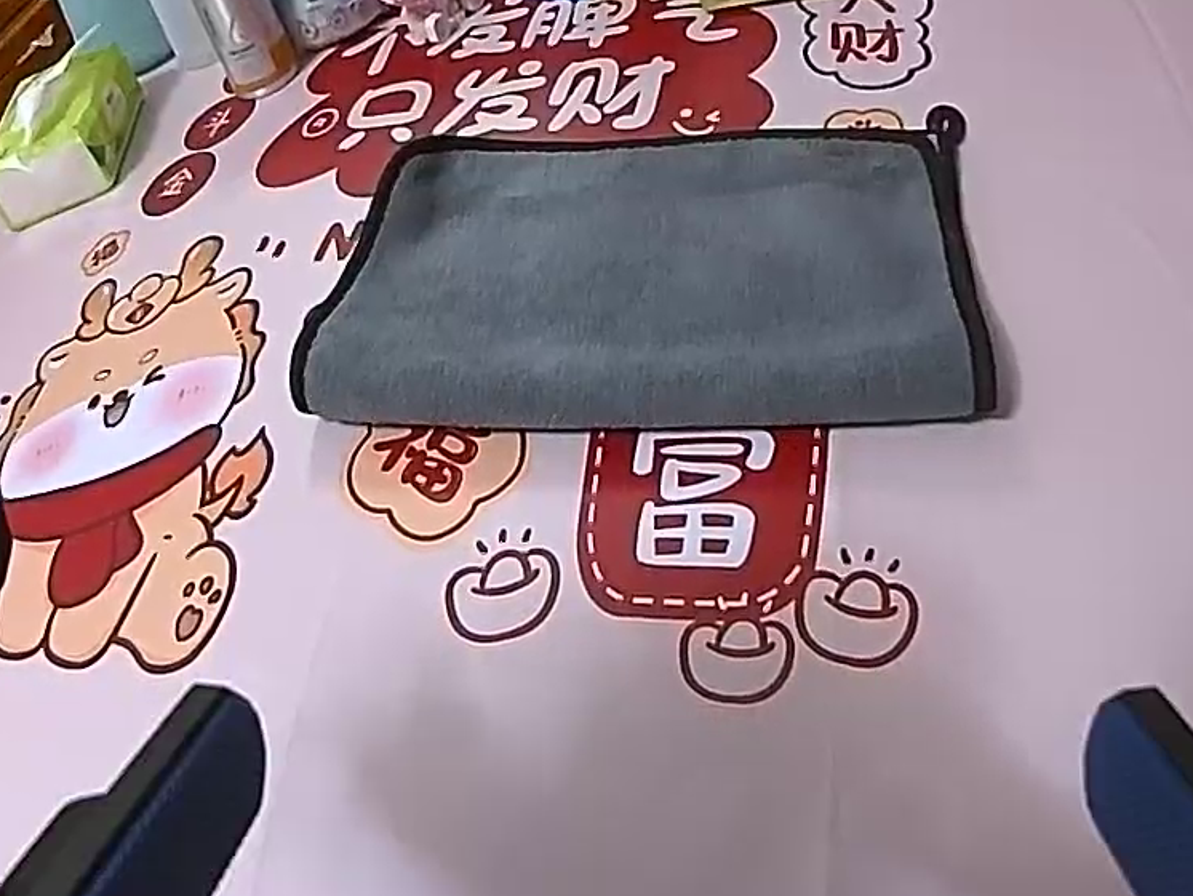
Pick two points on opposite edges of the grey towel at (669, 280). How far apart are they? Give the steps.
True size: about 29.7 cm
Edge pixels: (327, 300), (969, 263)
Size in pixels = sqrt((969 - 327)^2 + (300 - 263)^2) = 643 px
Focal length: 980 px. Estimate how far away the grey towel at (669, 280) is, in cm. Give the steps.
Depth = focal length * true size / size in pixels = 980 * 29.7 / 643 = 45.3 cm
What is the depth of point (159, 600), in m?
0.38
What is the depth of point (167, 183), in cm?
59.0
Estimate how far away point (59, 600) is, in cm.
39.0
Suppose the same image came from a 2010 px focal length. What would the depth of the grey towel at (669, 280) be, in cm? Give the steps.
Depth = focal length * true size / size in pixels = 2010 * 29.7 / 643 = 92.8 cm
